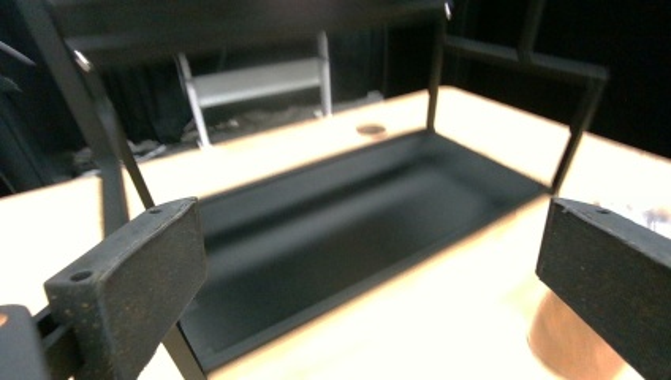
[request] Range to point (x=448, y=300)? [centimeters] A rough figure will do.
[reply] Estimated at 27 cm.
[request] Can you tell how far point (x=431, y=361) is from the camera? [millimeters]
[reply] I'd say 226 mm.
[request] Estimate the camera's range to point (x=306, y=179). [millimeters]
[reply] 406 mm from the camera.
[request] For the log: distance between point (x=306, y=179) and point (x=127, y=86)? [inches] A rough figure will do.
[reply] approx 74 in
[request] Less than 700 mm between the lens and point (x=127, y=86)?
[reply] nope
